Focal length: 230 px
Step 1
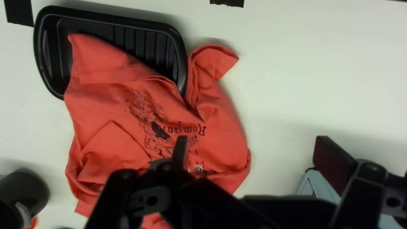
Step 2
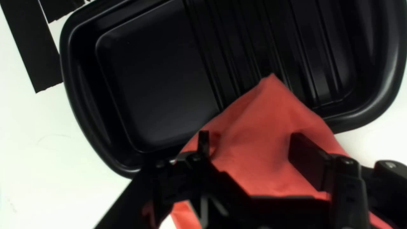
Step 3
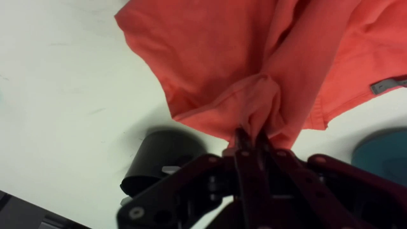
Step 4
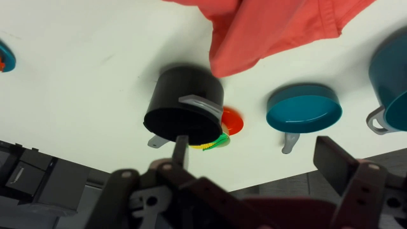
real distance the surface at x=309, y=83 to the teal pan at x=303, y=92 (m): 0.023
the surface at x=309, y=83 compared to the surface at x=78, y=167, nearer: surface at x=309, y=83
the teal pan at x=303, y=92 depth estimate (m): 0.352
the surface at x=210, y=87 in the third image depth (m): 0.198
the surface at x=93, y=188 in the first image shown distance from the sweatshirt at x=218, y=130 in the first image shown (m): 0.277
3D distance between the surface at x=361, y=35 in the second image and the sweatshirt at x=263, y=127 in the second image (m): 0.091
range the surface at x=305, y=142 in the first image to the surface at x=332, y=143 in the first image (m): 0.293
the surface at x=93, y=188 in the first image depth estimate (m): 0.456
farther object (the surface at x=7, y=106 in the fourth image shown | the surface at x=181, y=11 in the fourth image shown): surface at x=7, y=106 in the fourth image shown
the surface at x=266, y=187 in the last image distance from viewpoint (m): 1.128
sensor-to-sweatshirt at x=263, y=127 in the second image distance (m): 0.162
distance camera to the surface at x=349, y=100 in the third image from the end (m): 0.168
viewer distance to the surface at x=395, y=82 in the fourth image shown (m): 0.256
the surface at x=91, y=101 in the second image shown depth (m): 0.210
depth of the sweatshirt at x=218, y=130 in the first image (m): 0.395
